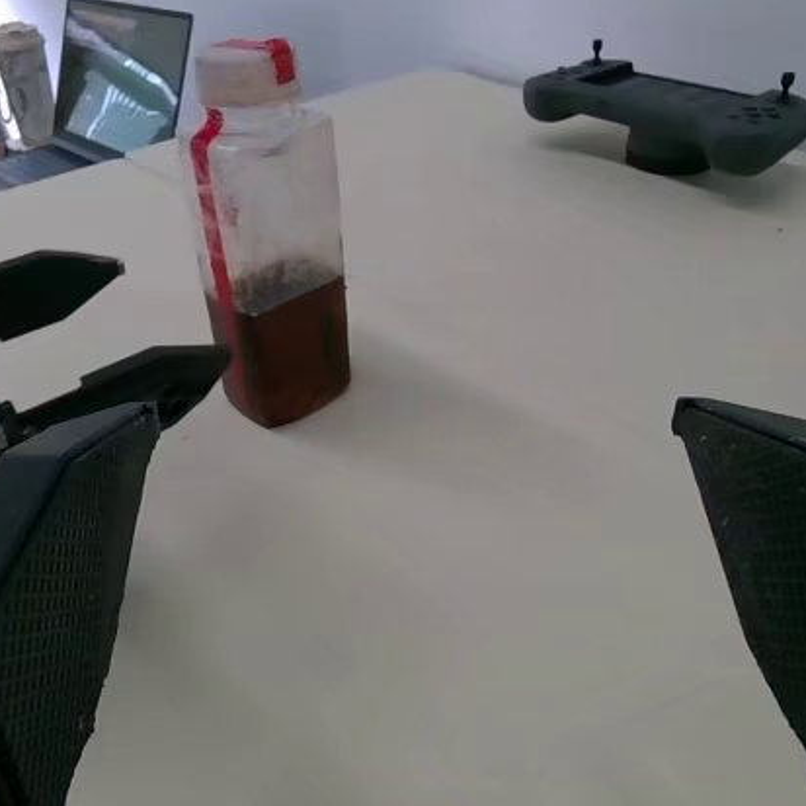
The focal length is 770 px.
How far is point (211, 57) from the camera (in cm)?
29.0
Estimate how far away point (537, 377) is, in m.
0.37
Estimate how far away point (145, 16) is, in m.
1.02
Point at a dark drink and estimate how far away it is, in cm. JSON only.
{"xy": [287, 371], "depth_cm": 34.5}
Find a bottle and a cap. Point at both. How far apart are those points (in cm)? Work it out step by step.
Bottle: at (262, 168), depth ≈ 30.7 cm
Cap: at (241, 71), depth ≈ 29.0 cm
Gap in the image plane ≈ 3.4 cm
Depth gap = 30.7 - 29.0 = 1.7 cm
Total distance = √(gap in the image plane² + depth gap²) = √(3.4² + 1.7²) = 3.8 cm
